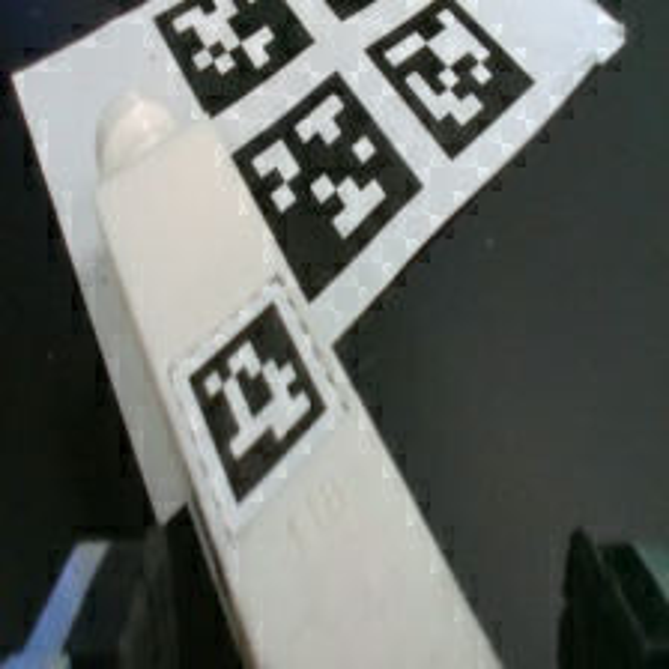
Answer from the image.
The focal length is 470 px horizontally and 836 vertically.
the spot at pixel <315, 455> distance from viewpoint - 8.7 cm
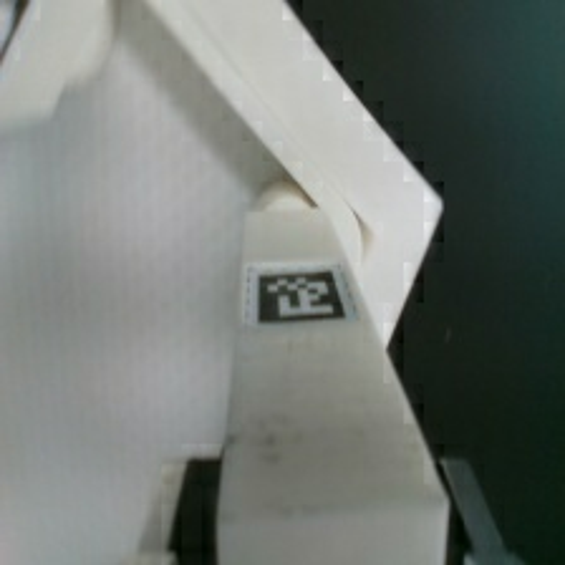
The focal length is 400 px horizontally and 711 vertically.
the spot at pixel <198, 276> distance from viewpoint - 18.5 cm
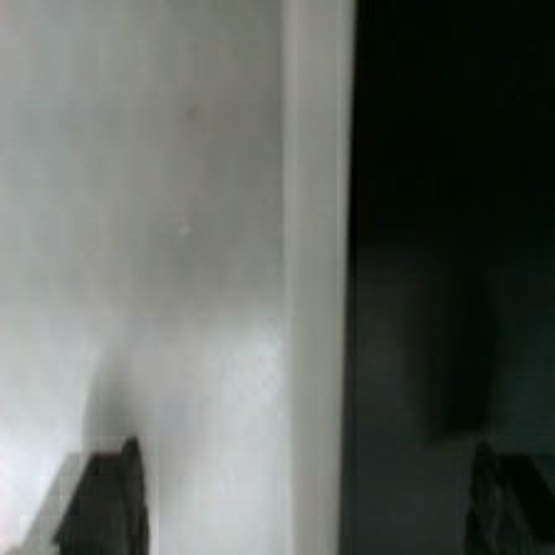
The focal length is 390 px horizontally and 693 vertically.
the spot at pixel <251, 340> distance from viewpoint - 8.7 cm
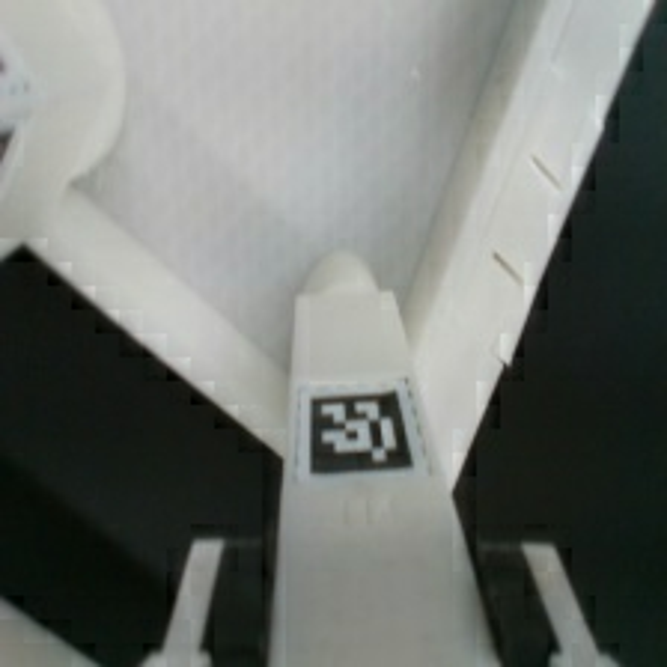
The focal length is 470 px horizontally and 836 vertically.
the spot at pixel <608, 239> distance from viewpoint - 18.2 cm
